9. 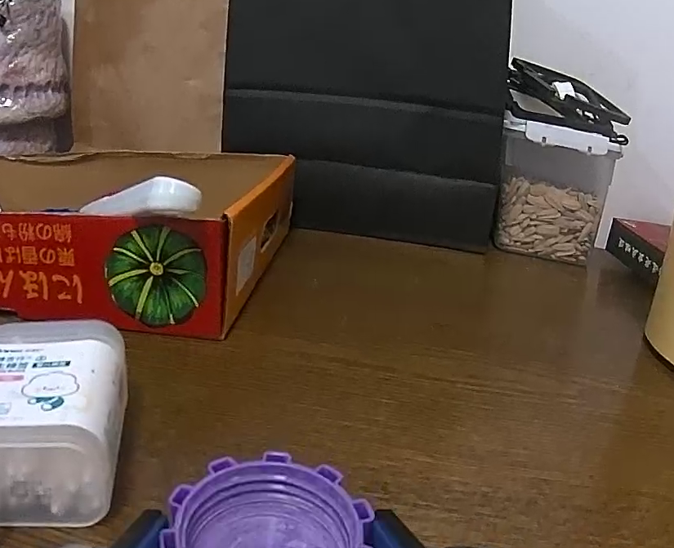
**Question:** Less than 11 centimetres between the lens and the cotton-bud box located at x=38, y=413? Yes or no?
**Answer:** No

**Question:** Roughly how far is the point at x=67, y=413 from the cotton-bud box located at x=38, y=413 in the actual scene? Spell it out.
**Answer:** One centimetre

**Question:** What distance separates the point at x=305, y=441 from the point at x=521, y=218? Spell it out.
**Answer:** Thirty-seven centimetres

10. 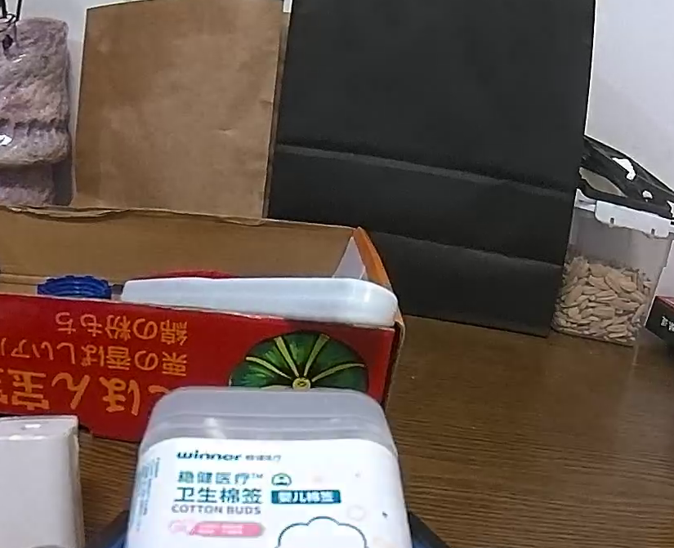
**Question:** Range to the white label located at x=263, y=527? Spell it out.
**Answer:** Ten centimetres

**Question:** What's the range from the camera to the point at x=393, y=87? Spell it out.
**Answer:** Forty-eight centimetres

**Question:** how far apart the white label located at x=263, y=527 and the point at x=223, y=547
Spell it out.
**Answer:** One centimetre

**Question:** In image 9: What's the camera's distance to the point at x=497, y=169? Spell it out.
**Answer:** Fifty-two centimetres

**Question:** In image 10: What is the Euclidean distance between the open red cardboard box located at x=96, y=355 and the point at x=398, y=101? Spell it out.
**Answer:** Thirty-three centimetres

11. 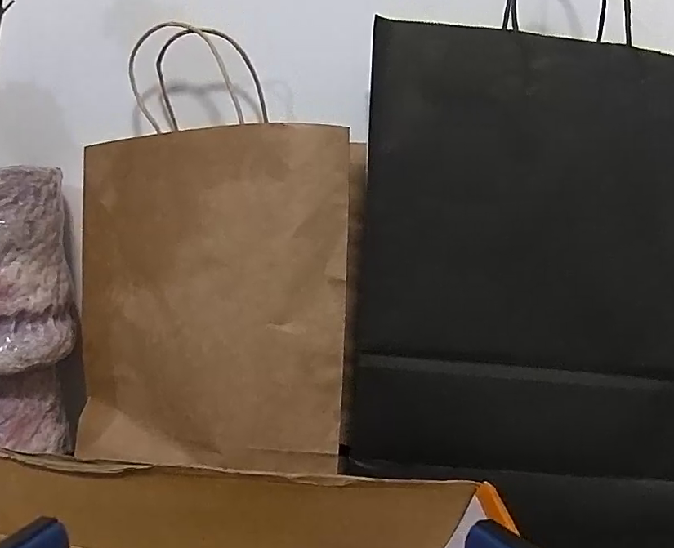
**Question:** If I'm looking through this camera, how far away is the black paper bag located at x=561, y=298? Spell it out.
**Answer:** Thirty-three centimetres

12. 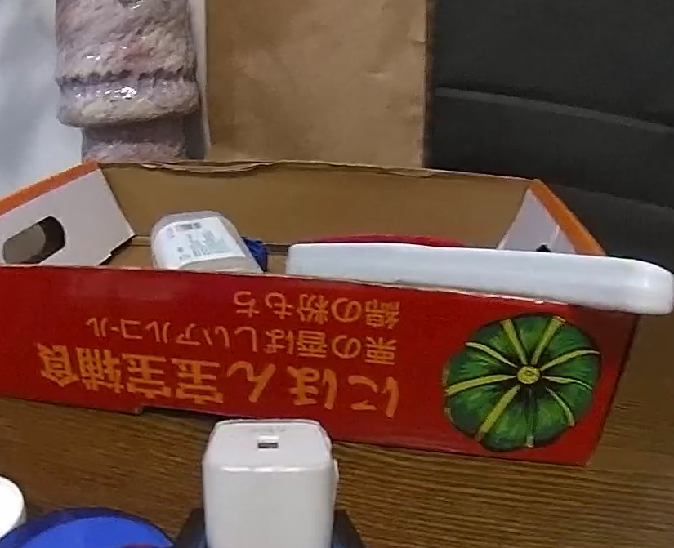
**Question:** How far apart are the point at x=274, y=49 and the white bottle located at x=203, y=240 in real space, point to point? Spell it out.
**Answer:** Thirty-one centimetres

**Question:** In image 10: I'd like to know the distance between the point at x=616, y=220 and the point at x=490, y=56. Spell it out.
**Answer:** Seventeen centimetres

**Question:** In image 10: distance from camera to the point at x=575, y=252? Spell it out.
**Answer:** Fifty-one centimetres

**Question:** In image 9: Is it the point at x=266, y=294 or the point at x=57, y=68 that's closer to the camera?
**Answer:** The point at x=266, y=294

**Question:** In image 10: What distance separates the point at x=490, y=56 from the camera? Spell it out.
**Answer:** Forty-seven centimetres

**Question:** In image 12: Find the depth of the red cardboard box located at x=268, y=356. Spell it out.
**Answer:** Twenty-two centimetres

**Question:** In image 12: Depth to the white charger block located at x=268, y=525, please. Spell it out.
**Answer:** Ten centimetres

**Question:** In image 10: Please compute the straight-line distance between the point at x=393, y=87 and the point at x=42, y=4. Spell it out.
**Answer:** Forty-one centimetres

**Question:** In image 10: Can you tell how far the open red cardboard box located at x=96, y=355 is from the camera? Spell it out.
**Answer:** Twenty-five centimetres

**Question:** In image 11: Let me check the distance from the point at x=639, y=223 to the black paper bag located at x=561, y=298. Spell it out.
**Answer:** Seven centimetres

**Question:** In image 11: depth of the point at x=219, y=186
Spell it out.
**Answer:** Forty centimetres

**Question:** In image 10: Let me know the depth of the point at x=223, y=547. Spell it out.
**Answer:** Ten centimetres

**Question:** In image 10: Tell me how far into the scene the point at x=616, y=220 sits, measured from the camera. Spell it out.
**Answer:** Forty-nine centimetres

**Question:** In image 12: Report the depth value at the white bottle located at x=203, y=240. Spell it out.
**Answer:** Twenty-six centimetres

